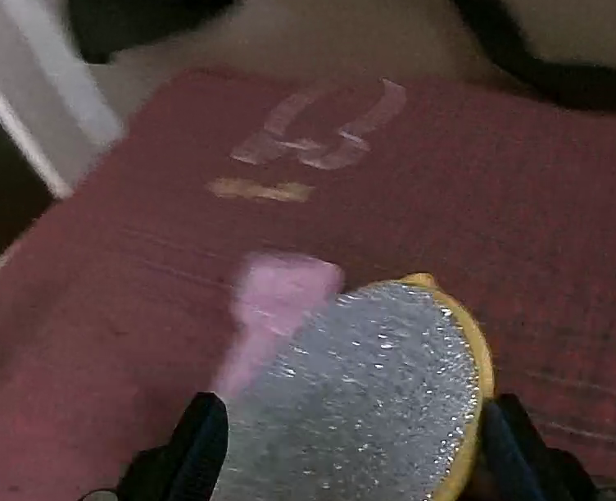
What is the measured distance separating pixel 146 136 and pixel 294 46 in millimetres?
180

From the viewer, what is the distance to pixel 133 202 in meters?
0.393

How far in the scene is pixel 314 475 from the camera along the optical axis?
12.5 centimetres

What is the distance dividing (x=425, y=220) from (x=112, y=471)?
18.2 cm

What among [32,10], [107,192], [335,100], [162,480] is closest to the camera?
[162,480]

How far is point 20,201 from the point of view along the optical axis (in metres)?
2.007

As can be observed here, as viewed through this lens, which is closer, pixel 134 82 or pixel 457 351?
pixel 457 351

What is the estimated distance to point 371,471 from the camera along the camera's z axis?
4.59 inches

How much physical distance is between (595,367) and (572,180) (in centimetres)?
9.8

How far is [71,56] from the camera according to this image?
0.750 m

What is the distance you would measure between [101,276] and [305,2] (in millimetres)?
254

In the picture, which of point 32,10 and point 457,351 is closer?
point 457,351

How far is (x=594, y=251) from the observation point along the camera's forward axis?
173 millimetres

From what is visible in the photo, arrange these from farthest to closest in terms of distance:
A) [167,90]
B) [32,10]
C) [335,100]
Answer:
[32,10] > [167,90] > [335,100]

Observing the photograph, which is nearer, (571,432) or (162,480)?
(162,480)

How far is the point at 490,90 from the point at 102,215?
318 mm

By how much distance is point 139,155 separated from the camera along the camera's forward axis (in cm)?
46.4

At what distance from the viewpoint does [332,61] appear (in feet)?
1.288

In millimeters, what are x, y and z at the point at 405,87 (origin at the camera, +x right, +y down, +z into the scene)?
(67, -115, 338)

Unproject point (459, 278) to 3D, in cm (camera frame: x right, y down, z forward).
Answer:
(6.0, 1.1, 19.5)

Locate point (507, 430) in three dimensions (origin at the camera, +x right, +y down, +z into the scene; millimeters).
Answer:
(41, 37, 94)

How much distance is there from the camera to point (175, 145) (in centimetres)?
43.9
